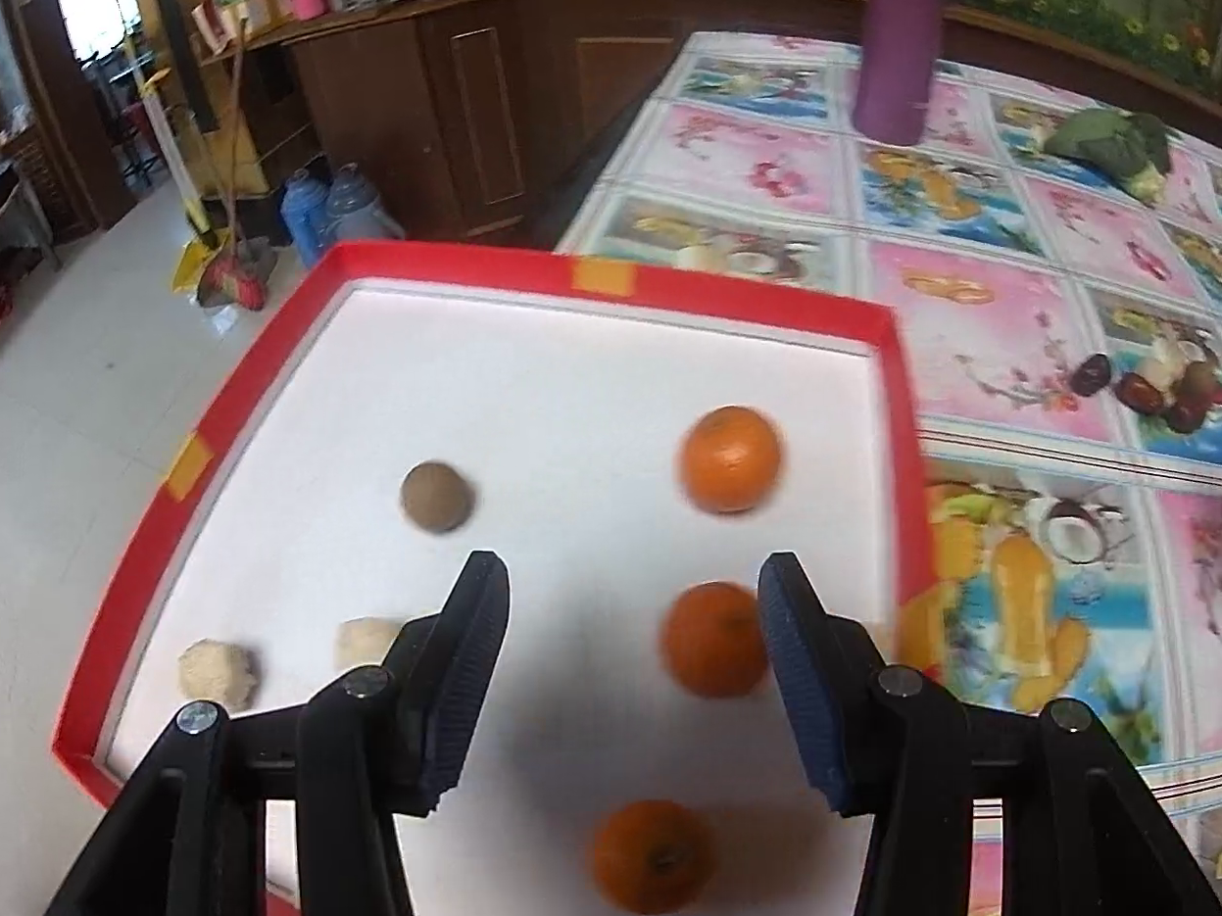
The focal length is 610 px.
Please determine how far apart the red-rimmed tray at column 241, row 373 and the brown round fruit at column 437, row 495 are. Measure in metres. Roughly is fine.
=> 0.11 metres.
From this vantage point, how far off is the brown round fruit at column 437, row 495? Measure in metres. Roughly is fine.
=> 0.19 metres.
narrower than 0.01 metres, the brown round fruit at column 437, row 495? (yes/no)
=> No.
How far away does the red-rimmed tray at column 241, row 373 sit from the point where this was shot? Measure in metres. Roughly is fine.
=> 0.21 metres.
